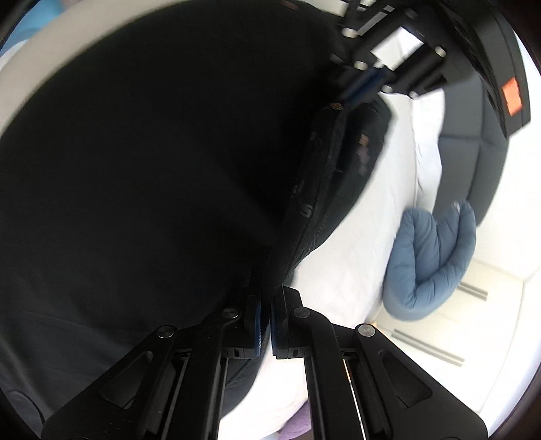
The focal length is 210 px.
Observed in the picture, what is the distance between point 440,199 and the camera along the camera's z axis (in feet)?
3.540

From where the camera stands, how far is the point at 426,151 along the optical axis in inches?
30.29

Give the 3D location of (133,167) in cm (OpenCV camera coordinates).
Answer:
(-6.7, -2.7, 8.9)

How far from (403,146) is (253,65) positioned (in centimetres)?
59.4

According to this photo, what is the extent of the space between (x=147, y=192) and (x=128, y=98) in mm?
52

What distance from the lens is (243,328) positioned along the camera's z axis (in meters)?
0.069

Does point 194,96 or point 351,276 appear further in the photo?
point 351,276

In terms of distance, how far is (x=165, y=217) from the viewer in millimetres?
107

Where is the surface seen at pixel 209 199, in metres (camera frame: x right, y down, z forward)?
(-0.033, -0.012, 0.121)

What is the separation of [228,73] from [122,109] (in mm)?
66

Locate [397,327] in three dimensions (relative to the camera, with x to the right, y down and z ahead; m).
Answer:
(1.547, 1.245, 1.851)

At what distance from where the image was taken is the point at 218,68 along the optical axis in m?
0.098

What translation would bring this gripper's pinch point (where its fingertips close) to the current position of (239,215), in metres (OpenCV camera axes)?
(-0.018, -0.040, 0.006)

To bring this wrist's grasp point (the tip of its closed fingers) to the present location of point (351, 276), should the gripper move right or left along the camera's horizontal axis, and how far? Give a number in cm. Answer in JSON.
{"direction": "right", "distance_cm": 18.4}

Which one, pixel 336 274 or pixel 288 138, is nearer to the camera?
pixel 288 138

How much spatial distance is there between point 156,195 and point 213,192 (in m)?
0.034

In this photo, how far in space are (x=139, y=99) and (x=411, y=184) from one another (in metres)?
0.925

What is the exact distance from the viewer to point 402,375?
39mm

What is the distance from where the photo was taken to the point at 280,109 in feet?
0.429

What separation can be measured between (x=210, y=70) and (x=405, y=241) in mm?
904

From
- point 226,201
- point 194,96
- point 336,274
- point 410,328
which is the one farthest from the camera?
point 410,328

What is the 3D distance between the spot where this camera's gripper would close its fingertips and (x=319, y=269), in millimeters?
184

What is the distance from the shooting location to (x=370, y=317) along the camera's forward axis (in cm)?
82.2

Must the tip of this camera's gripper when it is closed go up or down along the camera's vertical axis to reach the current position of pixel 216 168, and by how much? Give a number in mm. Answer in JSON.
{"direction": "up", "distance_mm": 67}

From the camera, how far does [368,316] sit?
772 mm

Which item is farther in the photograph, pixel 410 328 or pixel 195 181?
pixel 410 328

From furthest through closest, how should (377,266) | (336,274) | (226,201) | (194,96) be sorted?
(377,266)
(336,274)
(226,201)
(194,96)
